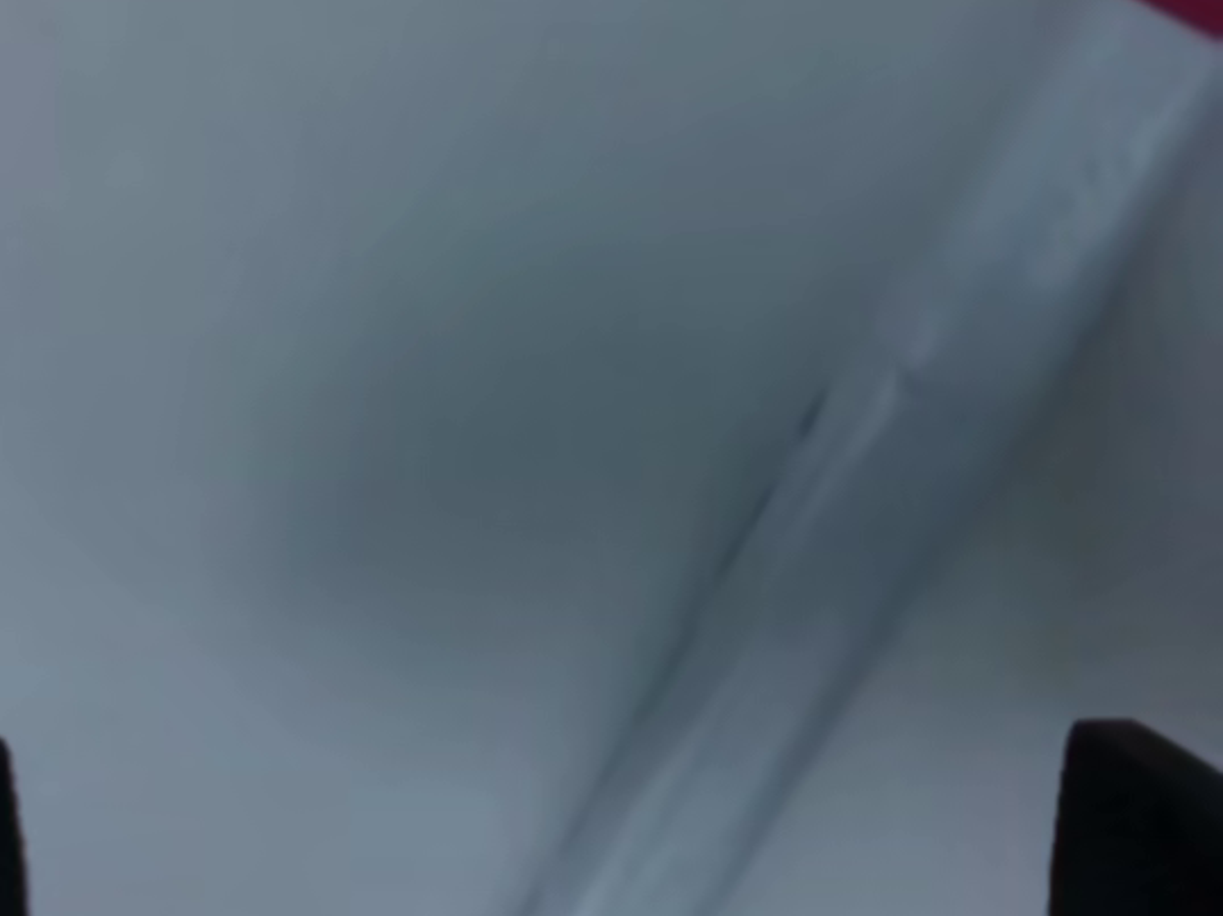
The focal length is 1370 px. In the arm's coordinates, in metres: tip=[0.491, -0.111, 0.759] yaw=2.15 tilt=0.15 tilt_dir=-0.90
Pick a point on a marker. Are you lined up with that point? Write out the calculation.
Marker: pixel (860, 489)
Spot straight below the gripper: (570, 656)
Offset right in the picture ≈ 0.027 m
Offset up in the picture ≈ 0.019 m
Picture right, in the arm's axes = (cos(yaw), sin(yaw)) = (cos(2.15), sin(2.15)) = (-0.547, 0.837)
Picture up, in the arm's axes = (-sin(yaw), cos(yaw)) = (-0.837, -0.547)
Move = offset right × picture right + offset up × picture up = 0.027 × (-0.547, 0.837) + 0.019 × (-0.837, -0.547) = (-0.031, 0.012) m
New position = tip + move = (0.491, -0.111) + (-0.031, 0.012) = (0.460, -0.099) m
Length of the move = √((-0.031)² + 0.012²) = 0.033 m
Lined up (within 0.02 m)? 0.033 ≥ 0.02, so no
